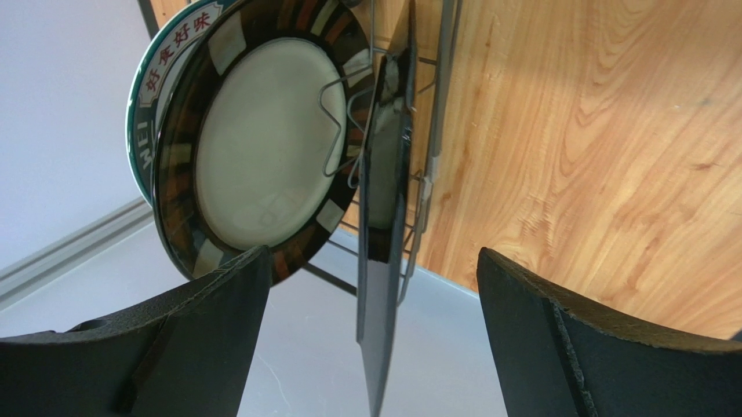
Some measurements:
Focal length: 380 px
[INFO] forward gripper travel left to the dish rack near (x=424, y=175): 7.5 in
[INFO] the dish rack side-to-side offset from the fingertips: 1.8 in to the right
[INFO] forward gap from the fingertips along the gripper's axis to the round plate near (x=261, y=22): 5.3 in
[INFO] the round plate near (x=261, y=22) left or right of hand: left
